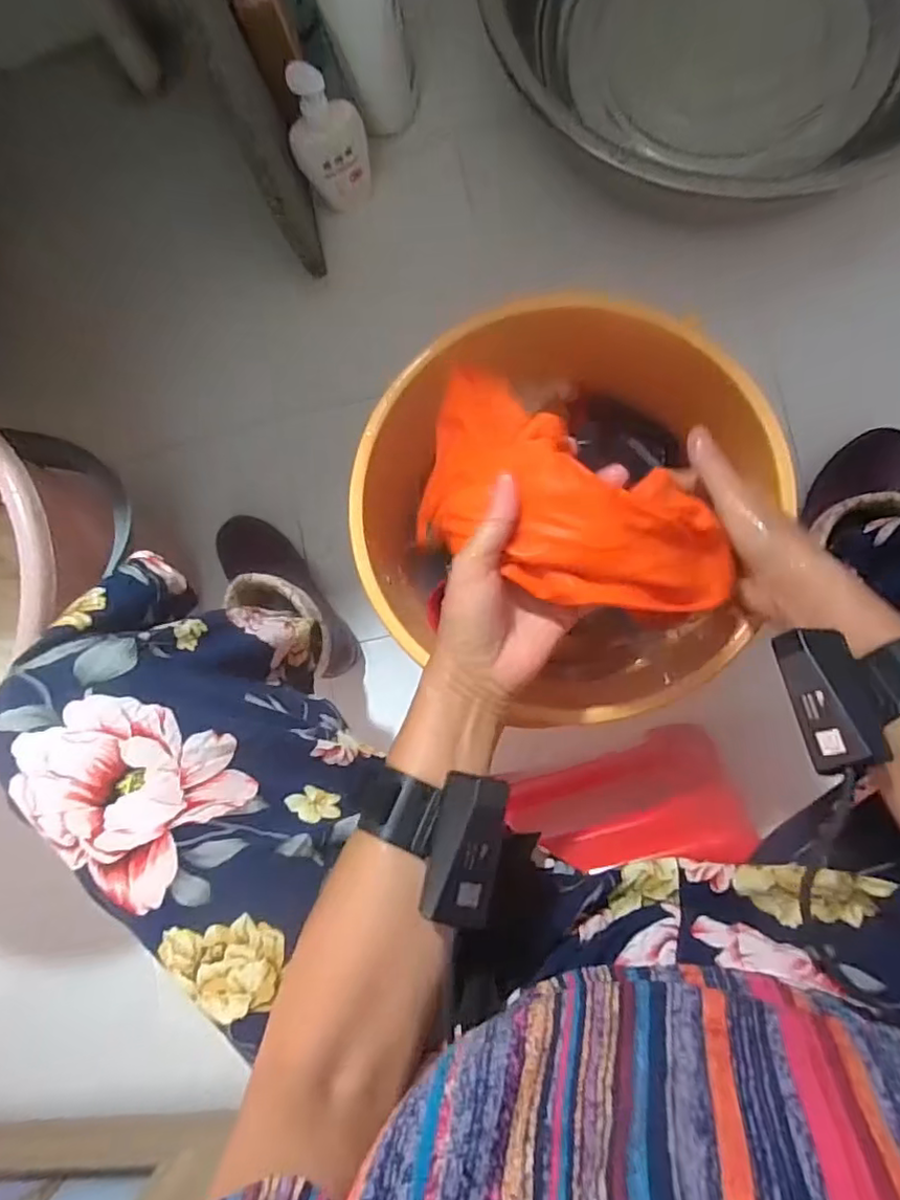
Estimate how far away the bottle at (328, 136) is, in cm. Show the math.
Edges: (304, 60), (342, 212)
True size ~ 18.0 cm
Size in the image = sqrt((342 - 304)**2 + (212 - 60)**2) = 157 px
Focal length ~ 630 px
Depth = focal length * true size / size in the image = 630 * 18.0 / 157 = 72.2 cm
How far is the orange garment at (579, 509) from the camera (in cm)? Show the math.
Edges: (434, 451), (734, 590)
True size ~ 20.5 cm
Size in the image = sqrt((734 - 434)**2 + (590 - 451)**2) = 331 px
Depth = focal length * true size / size in the image = 630 * 20.5 / 331 = 39.0 cm
